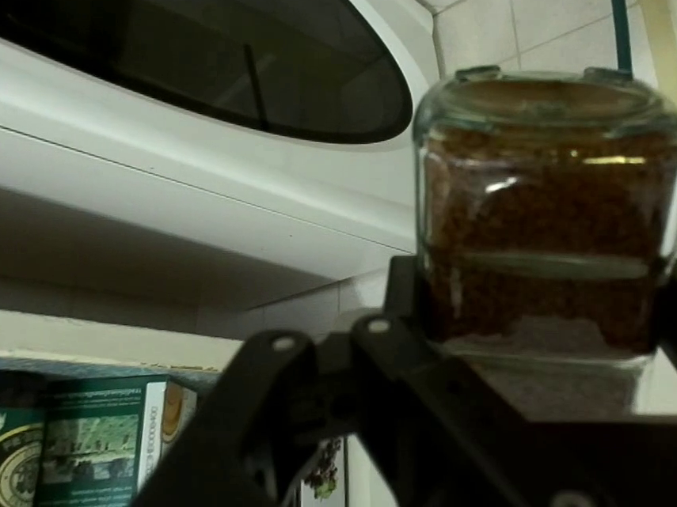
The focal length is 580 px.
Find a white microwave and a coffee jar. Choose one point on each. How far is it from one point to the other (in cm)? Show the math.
White microwave: pixel (171, 82), depth ≈ 32.6 cm
Coffee jar: pixel (555, 149), depth ≈ 11.8 cm
Offset in the image plane ≈ 18.0 cm
Depth offset = 32.6 − 11.8 = 20.8 cm
Total distance = √(offset in the image plane² + depth offset²) = √(18.0² + 20.8²) = 27.5 cm
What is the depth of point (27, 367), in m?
0.309
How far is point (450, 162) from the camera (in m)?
0.121
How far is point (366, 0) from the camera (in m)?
0.494
